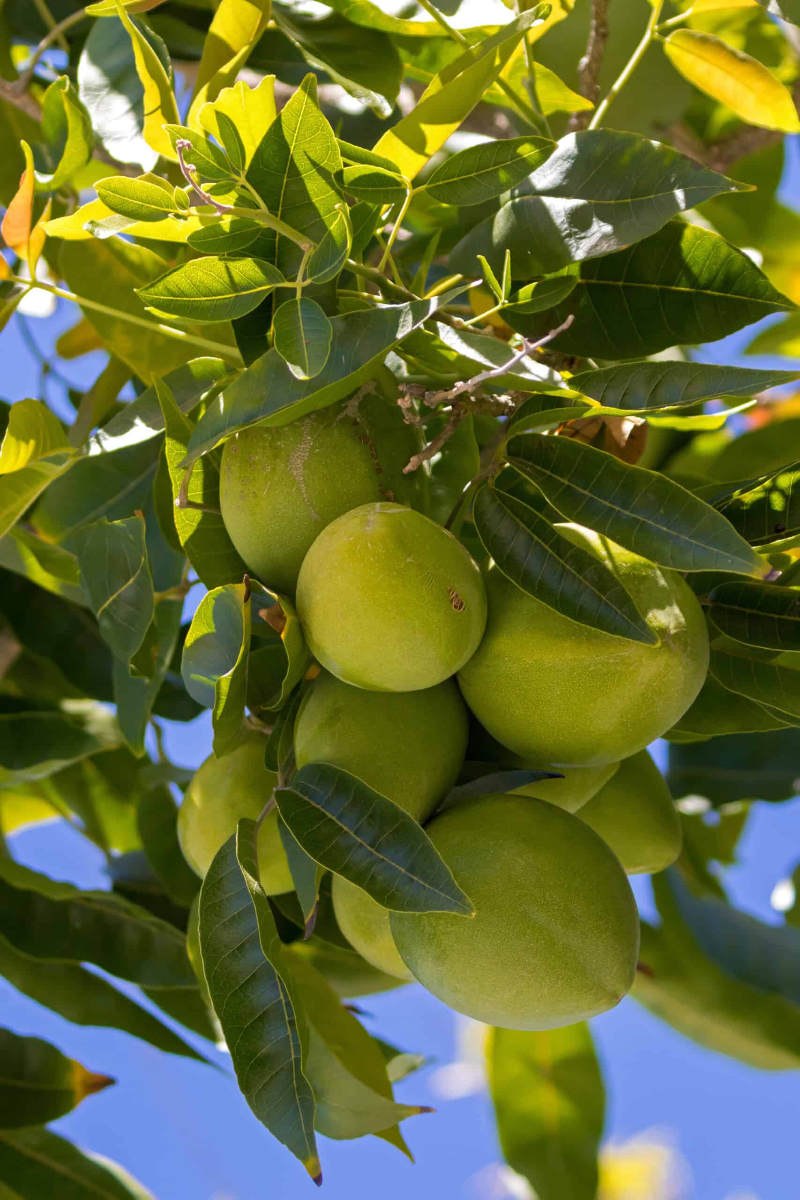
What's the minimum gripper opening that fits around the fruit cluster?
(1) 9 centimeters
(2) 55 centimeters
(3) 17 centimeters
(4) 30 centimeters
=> (3)
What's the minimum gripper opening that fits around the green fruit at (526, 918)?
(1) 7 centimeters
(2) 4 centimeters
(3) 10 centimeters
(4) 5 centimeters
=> (1)
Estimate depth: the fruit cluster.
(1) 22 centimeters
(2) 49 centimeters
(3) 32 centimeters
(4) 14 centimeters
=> (2)
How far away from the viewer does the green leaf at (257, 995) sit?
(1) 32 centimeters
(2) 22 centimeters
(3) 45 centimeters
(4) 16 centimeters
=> (3)
